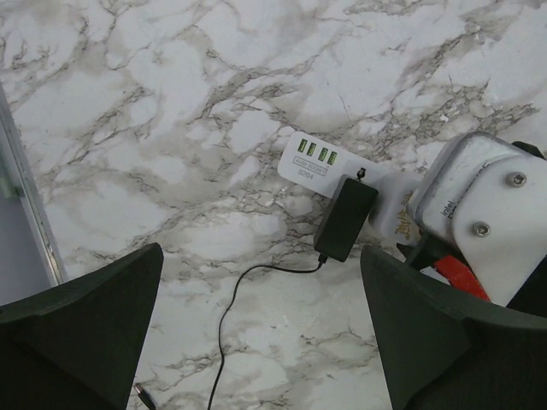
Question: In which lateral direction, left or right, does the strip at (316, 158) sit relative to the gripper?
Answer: right

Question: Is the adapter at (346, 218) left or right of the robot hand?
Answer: right

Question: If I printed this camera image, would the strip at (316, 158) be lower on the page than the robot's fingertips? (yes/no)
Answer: No.

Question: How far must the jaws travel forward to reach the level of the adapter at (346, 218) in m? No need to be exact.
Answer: 0.10

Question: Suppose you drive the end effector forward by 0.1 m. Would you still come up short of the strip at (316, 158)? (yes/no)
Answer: Yes.

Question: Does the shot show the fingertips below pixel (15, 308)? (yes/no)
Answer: No.

